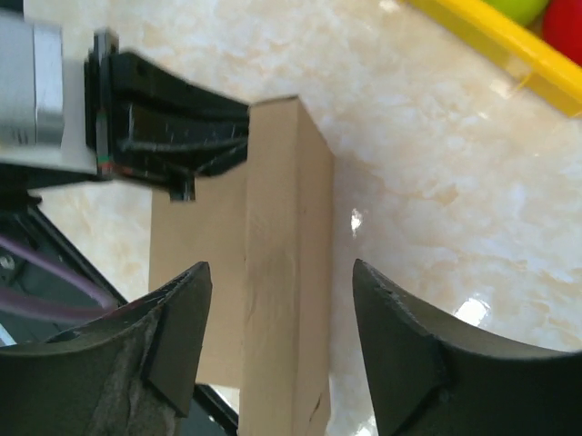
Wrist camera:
Would the yellow tray seen at 540,68 appear on the right or left if this photo were shown unmirrored? Right
Which side edge, right or left, would the yellow tray seen at 540,68 leave the frame through if it took the longest horizontal path out? Left
